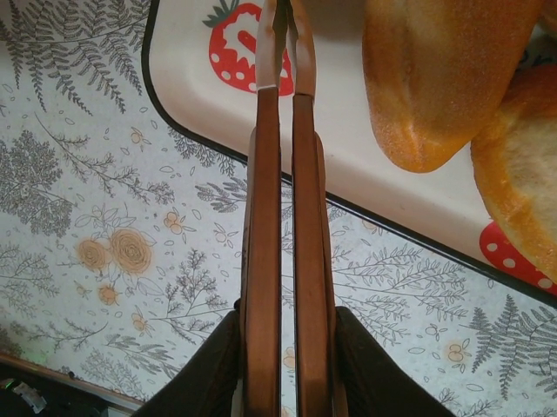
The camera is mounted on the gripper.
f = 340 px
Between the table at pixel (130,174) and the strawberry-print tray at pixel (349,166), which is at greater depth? The more distant is the table.
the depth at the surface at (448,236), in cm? I'd estimate 20 cm.
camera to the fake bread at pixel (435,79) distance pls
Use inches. 5 in, roughly.
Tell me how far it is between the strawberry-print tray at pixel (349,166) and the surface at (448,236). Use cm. Around 7 cm.
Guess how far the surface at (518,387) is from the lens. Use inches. Approximately 9 in.
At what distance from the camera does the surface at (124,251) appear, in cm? Roughly 28 cm.
